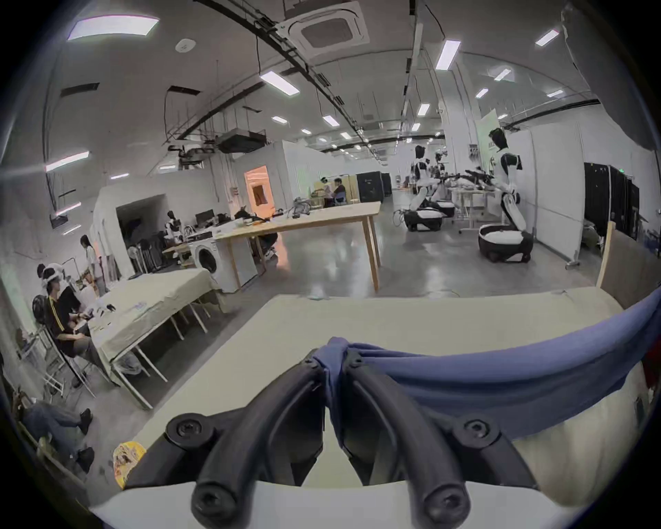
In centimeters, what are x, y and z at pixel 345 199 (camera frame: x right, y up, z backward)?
(45.9, 209.6, -603.6)

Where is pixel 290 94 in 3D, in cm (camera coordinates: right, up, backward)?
(-91.2, 384.8, -326.9)

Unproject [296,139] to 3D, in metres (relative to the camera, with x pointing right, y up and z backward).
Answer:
(-1.376, 5.090, -6.864)

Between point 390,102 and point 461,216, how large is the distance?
547.2cm

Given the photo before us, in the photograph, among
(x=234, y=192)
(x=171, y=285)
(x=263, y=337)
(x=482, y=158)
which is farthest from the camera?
(x=234, y=192)

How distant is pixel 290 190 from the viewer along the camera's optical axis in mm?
6361

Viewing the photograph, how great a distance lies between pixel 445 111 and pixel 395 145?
2805 millimetres

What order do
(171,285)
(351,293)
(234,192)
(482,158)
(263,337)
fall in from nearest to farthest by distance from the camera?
(263,337), (171,285), (351,293), (482,158), (234,192)

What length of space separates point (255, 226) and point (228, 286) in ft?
2.818

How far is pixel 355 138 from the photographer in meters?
6.646

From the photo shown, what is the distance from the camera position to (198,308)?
6.609 ft

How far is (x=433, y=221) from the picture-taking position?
308.4cm

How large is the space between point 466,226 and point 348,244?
2.334 m

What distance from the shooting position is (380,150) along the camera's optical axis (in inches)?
257.15

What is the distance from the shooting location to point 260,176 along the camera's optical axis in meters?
6.575

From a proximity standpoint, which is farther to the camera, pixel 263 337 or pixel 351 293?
pixel 351 293

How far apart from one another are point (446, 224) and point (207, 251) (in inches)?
162.52

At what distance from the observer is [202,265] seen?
223.3 centimetres

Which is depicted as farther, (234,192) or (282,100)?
(234,192)

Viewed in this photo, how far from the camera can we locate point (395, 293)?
1713 millimetres

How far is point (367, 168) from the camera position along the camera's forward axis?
272.29 inches

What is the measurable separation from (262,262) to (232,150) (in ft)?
17.400
